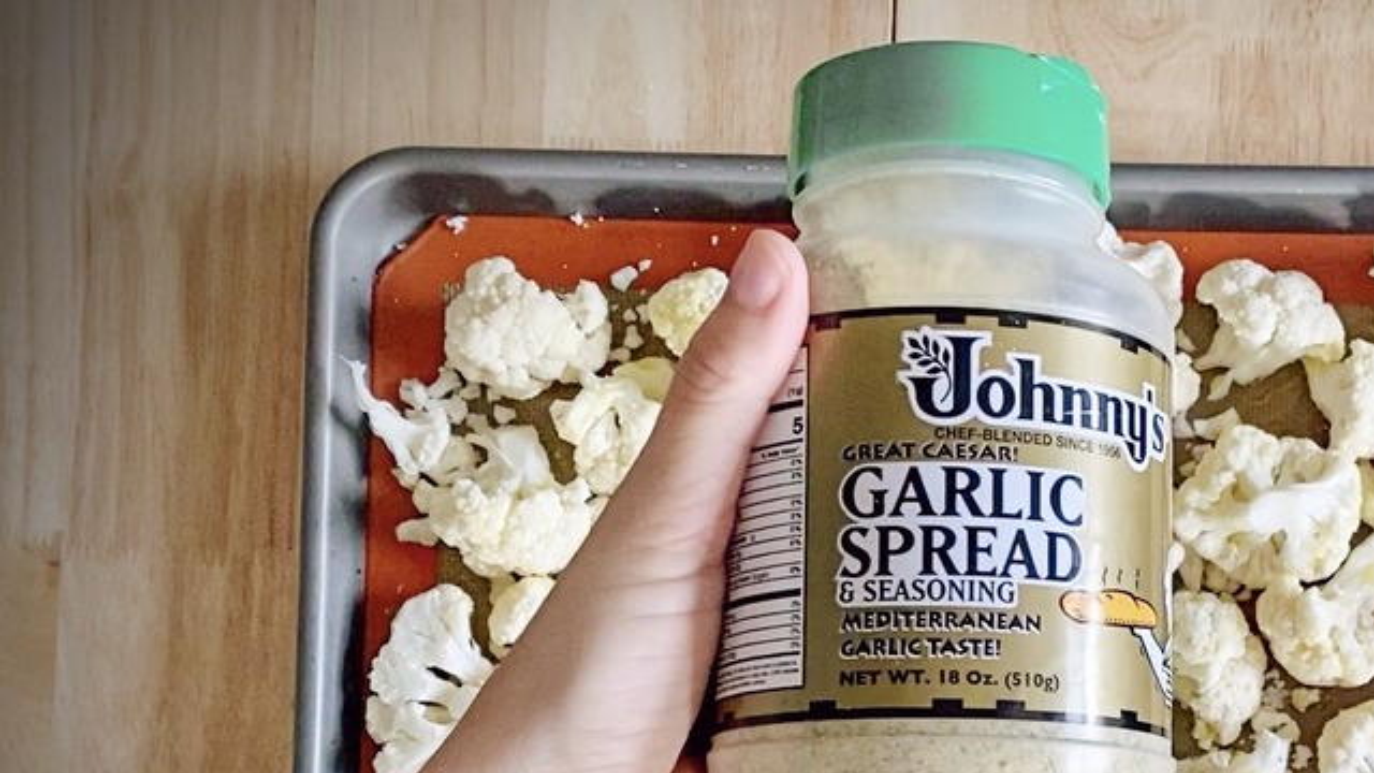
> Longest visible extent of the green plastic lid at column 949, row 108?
6.8 cm.
